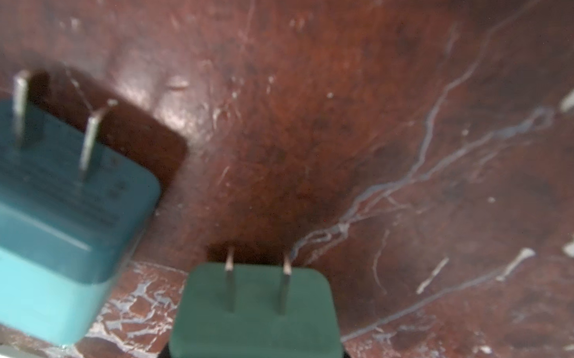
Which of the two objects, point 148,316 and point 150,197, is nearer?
point 150,197

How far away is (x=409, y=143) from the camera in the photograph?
0.221ft

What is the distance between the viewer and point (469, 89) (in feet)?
0.204

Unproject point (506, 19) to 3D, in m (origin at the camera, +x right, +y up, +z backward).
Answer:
(0.040, 0.028, -0.057)

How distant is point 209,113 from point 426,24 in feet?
0.155

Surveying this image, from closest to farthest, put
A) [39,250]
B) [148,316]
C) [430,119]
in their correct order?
1. [39,250]
2. [430,119]
3. [148,316]

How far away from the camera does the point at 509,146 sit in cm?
6.9

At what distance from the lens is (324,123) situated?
0.210 feet

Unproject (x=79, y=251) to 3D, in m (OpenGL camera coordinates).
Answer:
(-0.040, -0.013, -0.046)

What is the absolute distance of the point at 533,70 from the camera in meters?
0.061

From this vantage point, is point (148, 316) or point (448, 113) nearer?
point (448, 113)

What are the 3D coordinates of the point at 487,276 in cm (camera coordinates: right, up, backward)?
(5.9, -2.7, -8.8)

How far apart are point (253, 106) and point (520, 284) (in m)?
0.093

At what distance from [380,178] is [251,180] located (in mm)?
33

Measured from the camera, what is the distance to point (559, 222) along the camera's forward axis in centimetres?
7.9

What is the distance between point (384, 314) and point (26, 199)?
0.104m

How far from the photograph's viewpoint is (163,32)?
5.3 cm

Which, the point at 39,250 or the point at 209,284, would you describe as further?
the point at 209,284

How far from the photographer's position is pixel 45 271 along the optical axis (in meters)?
0.047

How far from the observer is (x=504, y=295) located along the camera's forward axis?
92 mm

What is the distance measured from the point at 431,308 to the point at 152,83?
10.5 centimetres

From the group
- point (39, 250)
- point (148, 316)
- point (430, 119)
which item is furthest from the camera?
point (148, 316)

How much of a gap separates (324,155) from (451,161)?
0.030m
